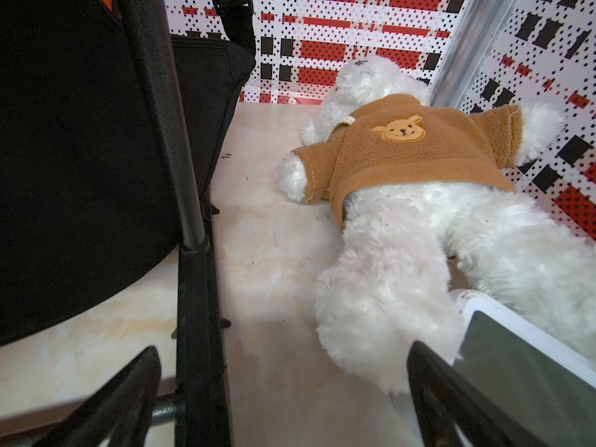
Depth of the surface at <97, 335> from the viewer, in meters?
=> ~0.157 m
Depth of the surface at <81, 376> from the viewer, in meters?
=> ~0.142 m
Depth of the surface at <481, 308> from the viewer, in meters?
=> ~0.147 m
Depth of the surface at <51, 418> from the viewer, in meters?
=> ~0.128 m
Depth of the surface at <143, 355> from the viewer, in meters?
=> ~0.086 m
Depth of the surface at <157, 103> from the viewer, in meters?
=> ~0.101 m
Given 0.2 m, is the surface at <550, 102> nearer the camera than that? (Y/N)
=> N
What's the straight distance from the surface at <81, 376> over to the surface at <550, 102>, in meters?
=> ~0.475 m
